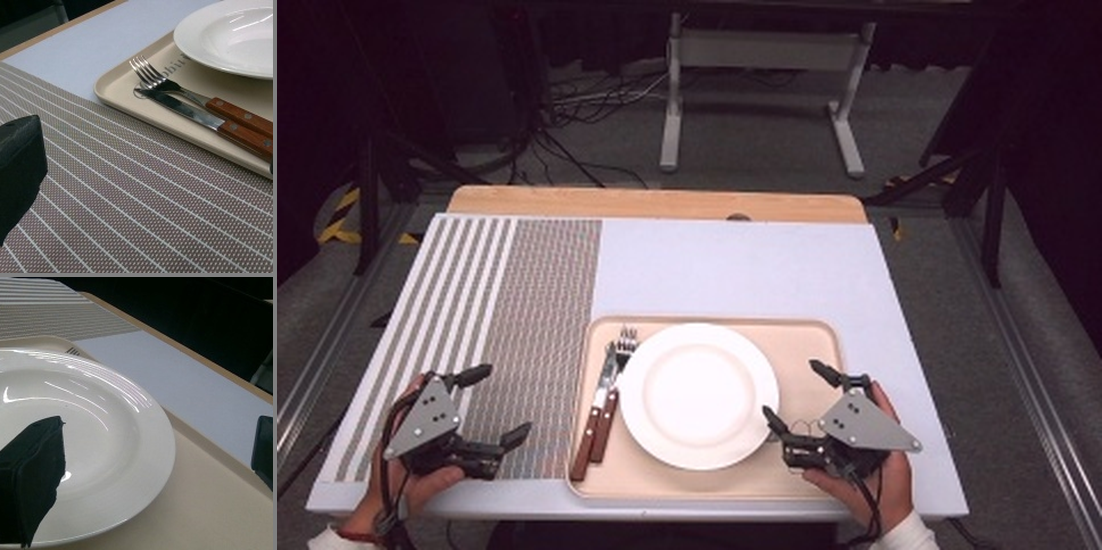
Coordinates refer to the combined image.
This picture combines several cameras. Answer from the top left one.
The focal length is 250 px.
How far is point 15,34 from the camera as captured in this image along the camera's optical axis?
1667 mm

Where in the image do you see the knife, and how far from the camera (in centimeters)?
[207, 116], 21.0 centimeters

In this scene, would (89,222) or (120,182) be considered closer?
(89,222)

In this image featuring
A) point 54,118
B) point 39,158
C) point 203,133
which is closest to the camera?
point 39,158

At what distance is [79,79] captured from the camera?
31.1cm

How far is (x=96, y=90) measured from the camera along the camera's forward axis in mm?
261

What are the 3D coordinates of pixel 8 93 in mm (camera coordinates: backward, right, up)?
(-313, -161, 54)

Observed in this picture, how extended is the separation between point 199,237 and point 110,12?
475 mm

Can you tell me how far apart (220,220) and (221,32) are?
0.251 meters

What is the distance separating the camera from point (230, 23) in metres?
0.311

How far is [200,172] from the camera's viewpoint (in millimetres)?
175

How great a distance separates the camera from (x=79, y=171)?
0.642ft

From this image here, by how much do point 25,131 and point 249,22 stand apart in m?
0.329

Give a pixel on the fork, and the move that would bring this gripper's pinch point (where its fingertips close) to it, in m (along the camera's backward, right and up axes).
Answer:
(156, 80), offset (-0.160, 0.010, 0.064)

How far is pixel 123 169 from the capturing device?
18.9cm

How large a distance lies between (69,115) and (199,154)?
0.457ft

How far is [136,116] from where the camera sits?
0.228 m

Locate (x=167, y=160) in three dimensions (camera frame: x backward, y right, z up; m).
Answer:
(-0.189, 0.024, -0.018)

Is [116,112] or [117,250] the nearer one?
[117,250]
